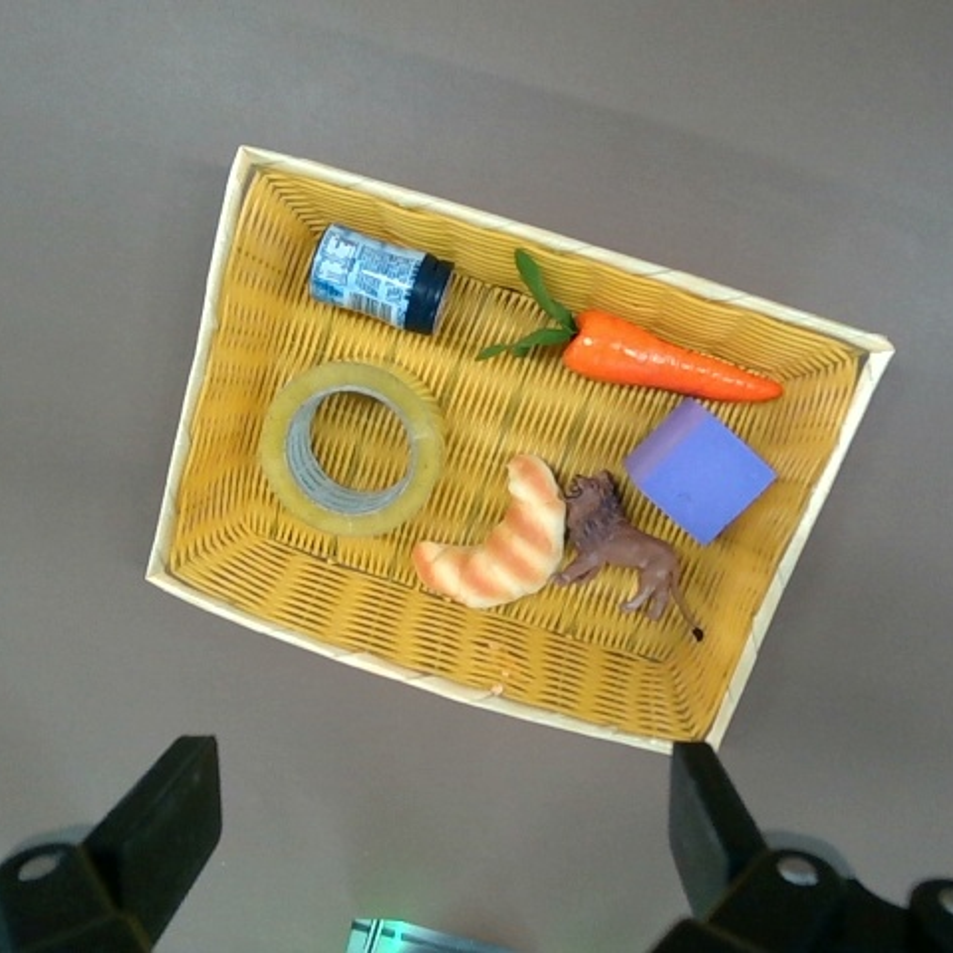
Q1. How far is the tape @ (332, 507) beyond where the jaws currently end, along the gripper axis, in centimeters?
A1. 33.3 cm

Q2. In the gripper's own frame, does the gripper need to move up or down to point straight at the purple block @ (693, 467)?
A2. up

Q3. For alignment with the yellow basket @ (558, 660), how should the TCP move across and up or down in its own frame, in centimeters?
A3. right by 5.3 cm, down by 10.8 cm

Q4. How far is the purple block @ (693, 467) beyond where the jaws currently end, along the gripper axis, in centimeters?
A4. 29.8 cm

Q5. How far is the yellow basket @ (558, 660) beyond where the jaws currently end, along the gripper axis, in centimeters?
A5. 35.9 cm

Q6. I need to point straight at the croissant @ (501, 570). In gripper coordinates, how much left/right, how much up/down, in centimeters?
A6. right by 1.3 cm, down by 3.9 cm

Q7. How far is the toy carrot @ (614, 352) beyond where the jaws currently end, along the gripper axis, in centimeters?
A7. 31.9 cm

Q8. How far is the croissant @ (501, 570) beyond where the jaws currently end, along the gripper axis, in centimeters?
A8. 33.9 cm

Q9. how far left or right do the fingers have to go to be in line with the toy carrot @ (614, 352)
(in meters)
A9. right by 0.082 m

